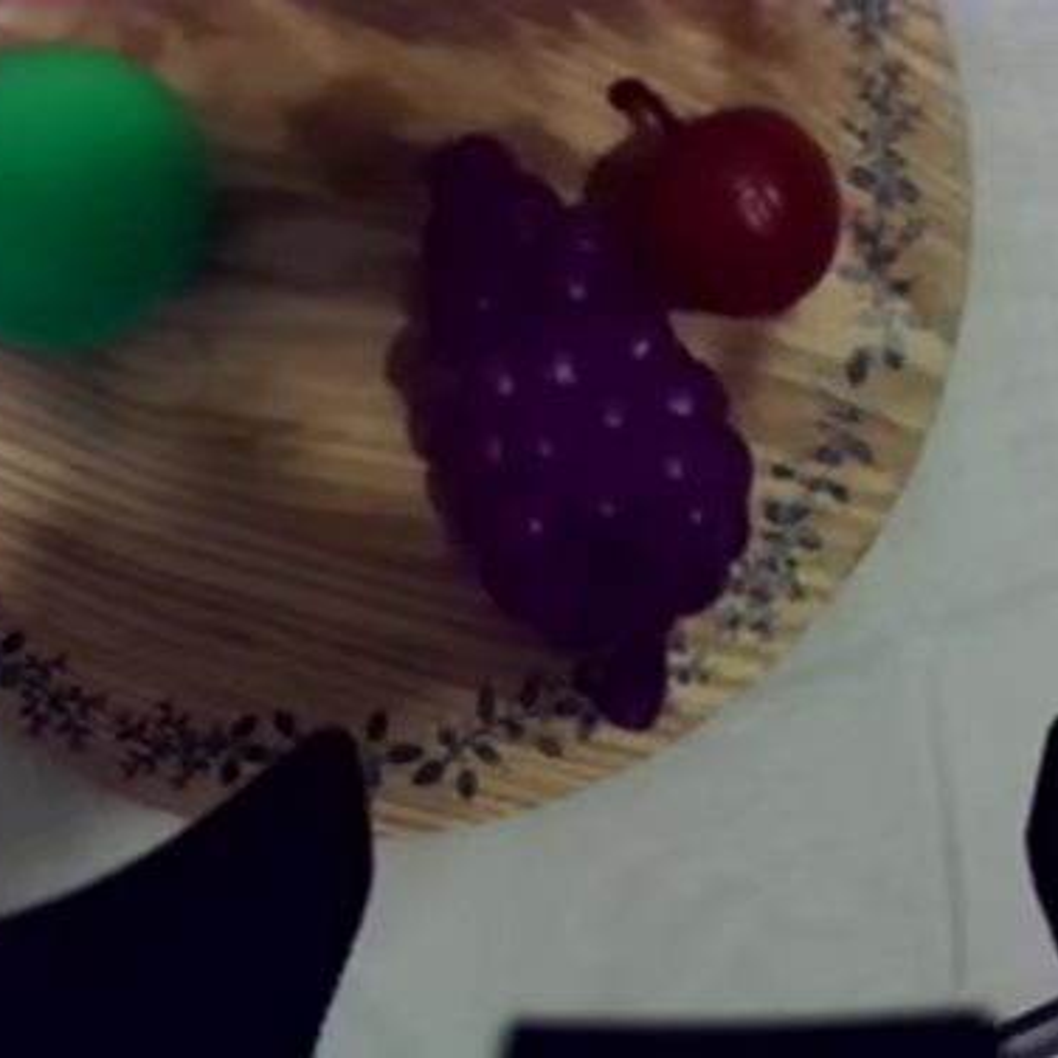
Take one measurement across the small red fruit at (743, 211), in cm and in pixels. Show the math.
Actual size ≈ 4.7 cm
Edge pixels: (631, 187), (840, 233)
Size in the image = √((840 - 631)² + (233 - 187)²) = 214 px
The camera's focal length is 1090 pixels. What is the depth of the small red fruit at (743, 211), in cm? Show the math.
Depth = focal length × actual size / size in the image = 1090 × 4.7 / 214 = 23.9 cm
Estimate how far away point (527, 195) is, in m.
0.222
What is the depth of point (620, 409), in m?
0.225
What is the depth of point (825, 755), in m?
0.310
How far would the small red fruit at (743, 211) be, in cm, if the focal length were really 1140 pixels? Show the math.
Depth = focal length × actual size / size in the image = 1140 × 4.7 / 214 = 25.0 cm
